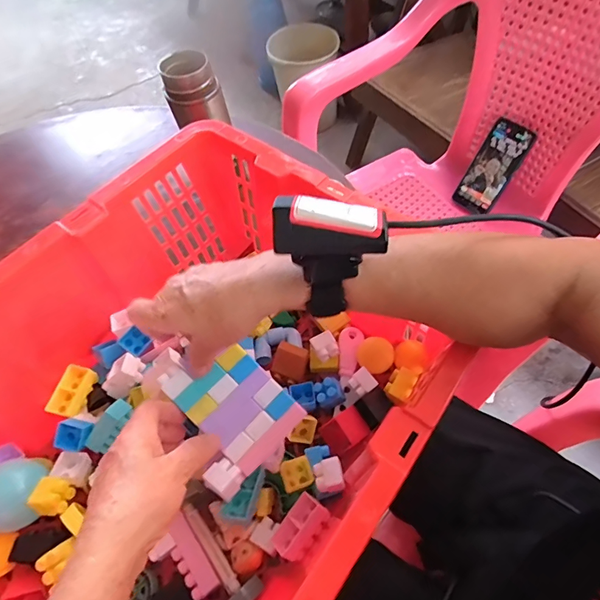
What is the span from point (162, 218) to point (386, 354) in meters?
0.268

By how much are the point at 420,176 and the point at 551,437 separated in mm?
528

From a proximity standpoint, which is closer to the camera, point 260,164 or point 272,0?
point 260,164

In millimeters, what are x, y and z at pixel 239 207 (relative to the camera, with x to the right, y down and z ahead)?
(-67, -105, 498)

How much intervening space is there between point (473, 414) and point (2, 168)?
75.4 centimetres

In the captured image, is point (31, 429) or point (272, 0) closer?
point (31, 429)

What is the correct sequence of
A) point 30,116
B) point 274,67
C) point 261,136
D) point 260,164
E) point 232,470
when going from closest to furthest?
1. point 232,470
2. point 260,164
3. point 261,136
4. point 274,67
5. point 30,116

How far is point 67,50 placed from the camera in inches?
68.76

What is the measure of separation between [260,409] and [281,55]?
115.8cm

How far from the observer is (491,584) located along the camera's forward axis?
39.7 centimetres

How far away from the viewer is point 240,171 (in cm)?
45.4

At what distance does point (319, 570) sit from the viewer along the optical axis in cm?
24.5

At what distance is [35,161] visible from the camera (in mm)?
699

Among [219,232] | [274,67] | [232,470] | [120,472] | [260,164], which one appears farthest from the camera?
[274,67]

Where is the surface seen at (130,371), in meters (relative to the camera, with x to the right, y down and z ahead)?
(-0.158, 0.068, 0.425)

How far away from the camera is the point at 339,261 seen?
0.888ft

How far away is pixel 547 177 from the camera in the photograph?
70.0 cm

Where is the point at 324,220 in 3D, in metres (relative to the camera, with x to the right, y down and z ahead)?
(0.016, -0.047, 0.257)

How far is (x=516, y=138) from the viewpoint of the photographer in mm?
703

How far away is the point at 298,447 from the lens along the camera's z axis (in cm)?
41.8

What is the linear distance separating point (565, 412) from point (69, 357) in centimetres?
51.6

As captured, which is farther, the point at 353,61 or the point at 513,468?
the point at 353,61

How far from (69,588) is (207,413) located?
15.3 centimetres
